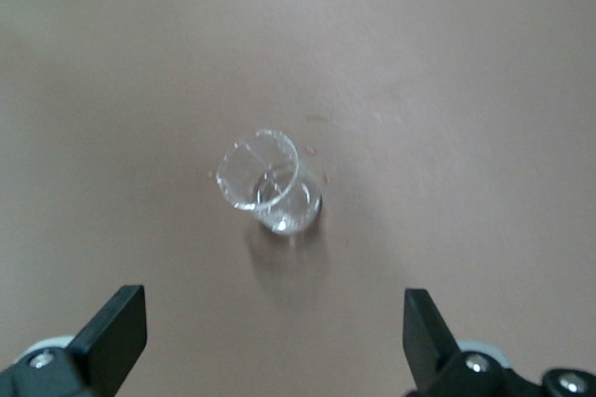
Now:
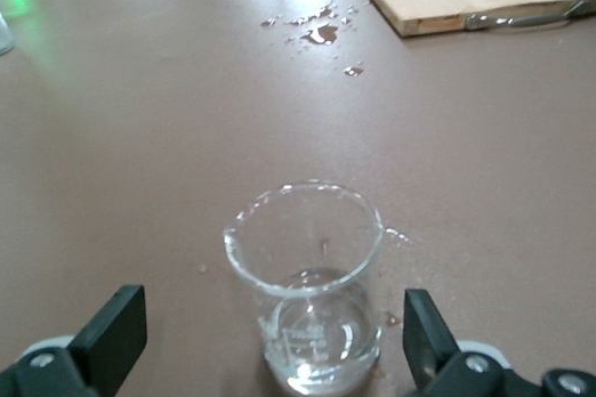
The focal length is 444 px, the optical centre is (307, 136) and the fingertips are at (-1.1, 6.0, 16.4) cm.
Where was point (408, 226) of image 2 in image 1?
[334, 110]
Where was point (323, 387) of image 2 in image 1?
[295, 227]
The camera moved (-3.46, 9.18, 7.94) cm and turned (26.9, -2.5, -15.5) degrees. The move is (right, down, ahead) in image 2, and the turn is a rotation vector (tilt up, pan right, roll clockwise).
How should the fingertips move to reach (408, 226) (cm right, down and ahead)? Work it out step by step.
Same point in image 1: (334, 110)
Lens distortion: small
Without the rotation = (334, 110) rotated by (-26.9, 2.5, 15.5) degrees = (333, 339)
Shift in y = 339 - 226 = 113 px
Pixels from centre = 339 - 136 = 203 px
Depth = (focal length * move down - pixels from centre * move ahead) / shift = (444 * 9.18 - 203 * 7.94) / 113 = (4075.92 - 1611.82) / 113 = 2464.1 / 113 = 21.8 cm
Right of the camera = (x - centre x) * depth / focal length = (408 - 307) * 21.8 / 444 = 5.0 cm
Down from the camera = (y - centre y) * depth / focal length = (226 - 136) * 21.8 / 444 = 4.4 cm
Offset = (right, down, depth) - fingertips = (5.0, 4.4, 21.8) - (-1.1, 6.0, 16.4) = (6.1, -1.6, 5.4) cm
Is that point where the fingertips would close? no
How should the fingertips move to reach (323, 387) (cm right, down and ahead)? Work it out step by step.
Same point in image 1: (295, 227)
Lens distortion: small
Without the rotation = (295, 227) rotated by (-26.9, 2.5, 15.5) degrees = (251, 479)
Shift in y = 479 - 387 = 92 px
Pixels from centre = 479 - 136 = 343 px
Depth = (focal length * move down - pixels from centre * move ahead) / shift = (444 * 9.18 - 343 * 7.94) / 92 = (4075.92 - 2723.42) / 92 = 1352.5 / 92 = 14.7 cm
Right of the camera = (x - centre x) * depth / focal length = (323 - 307) * 14.7 / 444 = 0.5 cm
Down from the camera = (y - centre y) * depth / focal length = (387 - 136) * 14.7 / 444 = 8.3 cm
Offset = (right, down, depth) - fingertips = (0.5, 8.3, 14.7) - (-1.1, 6.0, 16.4) = (1.6, 2.3, -1.7) cm
Is that point where the fingertips would close? no
